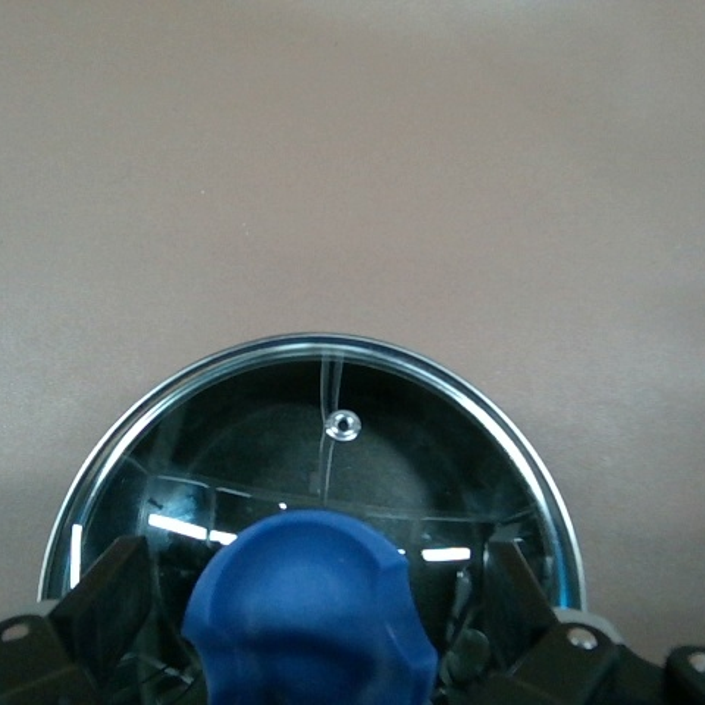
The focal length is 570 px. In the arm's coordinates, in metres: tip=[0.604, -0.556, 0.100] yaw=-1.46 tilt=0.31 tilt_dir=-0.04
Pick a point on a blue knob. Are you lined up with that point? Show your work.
Blue knob: pixel (301, 617)
Spot straight below the gripper: (318, 574)
Offset right in the picture ~ -0.004 m
Offset up in the picture ~ -0.006 m
Picture right, in the arm's axes = (cos(yaw), sin(yaw)) = (cos(-1.46), sin(-1.46)) = (0.111, -0.994)
Picture up, in the arm's axes = (-sin(yaw), cos(yaw)) = (0.994, 0.111)
Move = offset right * picture right + offset up * picture up = -0.004 * (0.111, -0.994) + (-0.006) * (0.994, 0.111) = (-0.006, 0.003) m
New position = tip + move = (0.604, -0.556) + (-0.006, 0.003) = (0.598, -0.553) m
Length of the move = sqrt((-0.006)**2 + 0.003**2) = 0.007 m
Lined up (within 0.02 m)? 0.007 < 0.02, so yes
